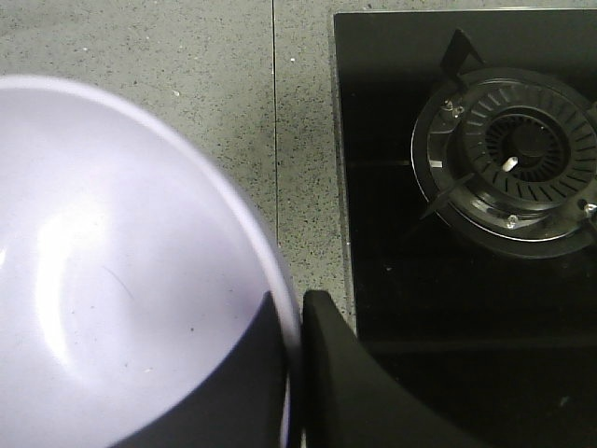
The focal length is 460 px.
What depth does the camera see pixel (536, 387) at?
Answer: around 343 millimetres
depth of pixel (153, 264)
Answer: around 149 millimetres
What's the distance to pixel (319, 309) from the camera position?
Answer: around 104 millimetres
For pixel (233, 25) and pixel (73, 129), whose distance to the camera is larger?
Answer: pixel (233, 25)
